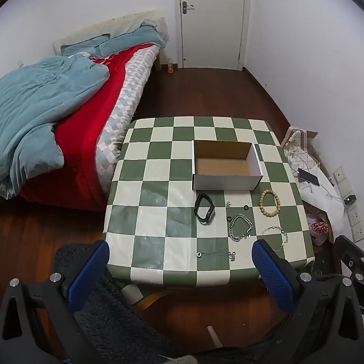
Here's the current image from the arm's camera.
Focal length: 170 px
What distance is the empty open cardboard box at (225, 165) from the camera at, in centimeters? ~50.5cm.
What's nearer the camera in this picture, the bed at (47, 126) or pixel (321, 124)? The bed at (47, 126).
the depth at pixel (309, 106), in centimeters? ~90.8cm.
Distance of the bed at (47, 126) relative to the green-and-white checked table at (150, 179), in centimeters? ~47.5cm.
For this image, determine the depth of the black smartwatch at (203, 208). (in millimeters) ~433mm.
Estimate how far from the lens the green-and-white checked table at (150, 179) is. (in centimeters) ~48.4cm.
